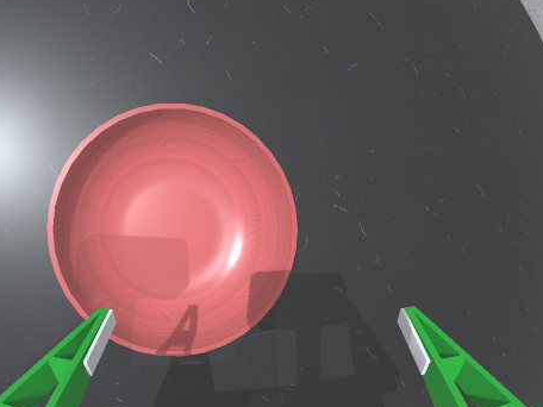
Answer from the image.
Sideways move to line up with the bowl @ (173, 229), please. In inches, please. 1.9 in to the left
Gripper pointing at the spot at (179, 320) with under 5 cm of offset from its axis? No
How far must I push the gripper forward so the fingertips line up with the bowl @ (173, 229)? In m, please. About 0.106 m
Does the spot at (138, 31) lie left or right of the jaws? Left
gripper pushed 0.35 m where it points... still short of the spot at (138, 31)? No
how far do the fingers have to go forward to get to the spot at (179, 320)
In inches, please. About 2.9 in
